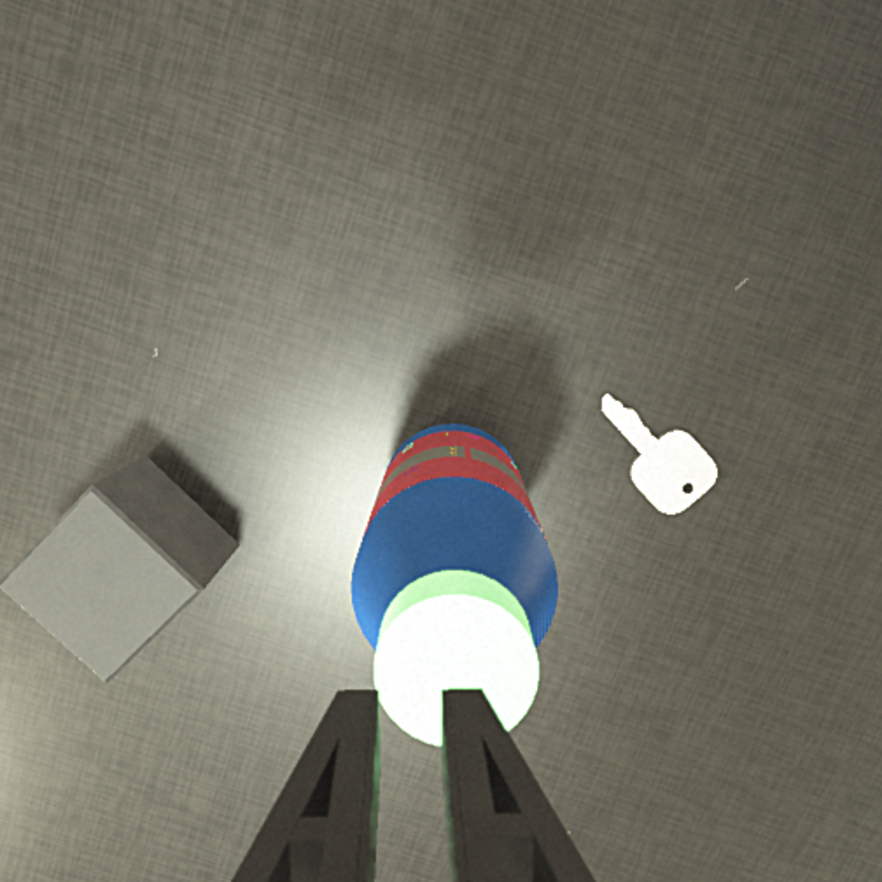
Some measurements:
How far apart are the fingertips and point (452,527)?
Answer: about 0.069 metres
Should the jaws be shifted right to match up with the key?
Answer: yes
State the lateral offset of the cube with respect to the gripper tips.
Answer: left 0.086 metres
If the gripper were to line up with point (51,860), would it shift left or right?
Answer: left
How far must you still advance to be level with the bottle?
Answer: about 0.047 metres
In the approach direction, what's the distance between the fingertips and point (51,860)?
Answer: about 0.179 metres
Gripper needs to face the bottle. What's the shift across and up/down?
Answer: right 0.008 metres, up 0.002 metres
Give me the side offset to point (191,60), measured from the fingertips.
Answer: left 0.068 metres
